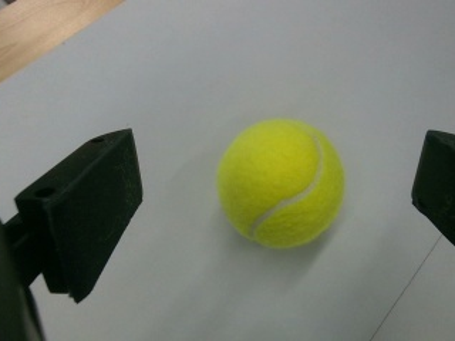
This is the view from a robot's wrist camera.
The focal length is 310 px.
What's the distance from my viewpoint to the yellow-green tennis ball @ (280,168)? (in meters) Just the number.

0.134

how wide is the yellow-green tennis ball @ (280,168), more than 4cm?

Yep.

